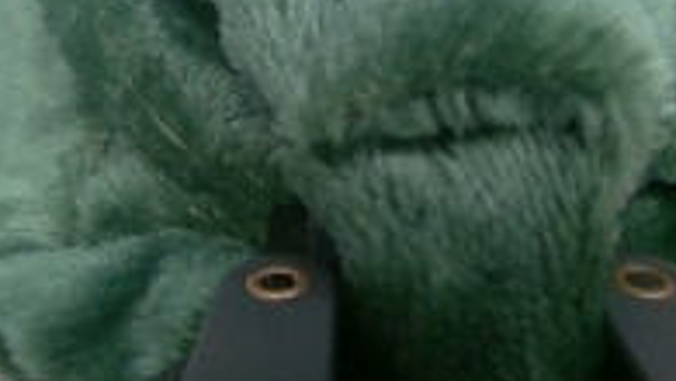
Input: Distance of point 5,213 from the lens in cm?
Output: 10.9cm
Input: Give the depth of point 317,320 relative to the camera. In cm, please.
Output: 7.1cm
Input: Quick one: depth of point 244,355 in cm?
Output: 6.7cm
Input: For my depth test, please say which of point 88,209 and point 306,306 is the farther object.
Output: point 88,209
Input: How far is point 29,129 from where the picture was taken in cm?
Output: 11.2cm
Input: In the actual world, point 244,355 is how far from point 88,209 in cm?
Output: 5.1cm
